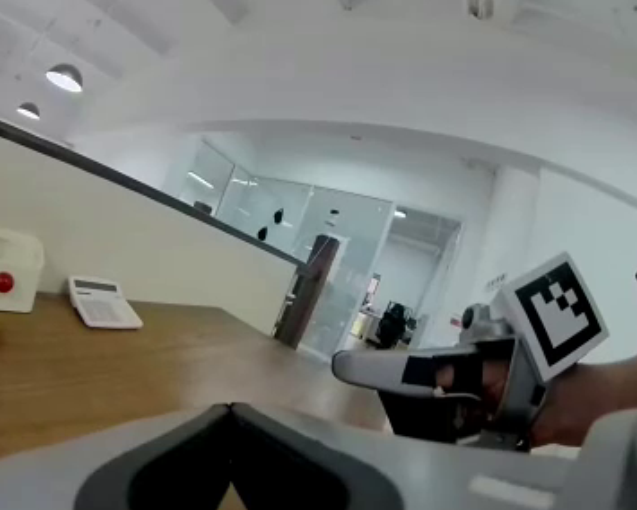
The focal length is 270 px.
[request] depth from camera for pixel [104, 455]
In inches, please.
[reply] 1.8 in.
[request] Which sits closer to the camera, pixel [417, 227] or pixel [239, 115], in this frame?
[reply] Pixel [239, 115].
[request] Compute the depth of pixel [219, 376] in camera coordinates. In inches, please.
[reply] 16.1 in.
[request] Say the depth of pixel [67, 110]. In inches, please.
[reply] 124.3 in.
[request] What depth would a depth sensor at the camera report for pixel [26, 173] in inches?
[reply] 10.5 in.
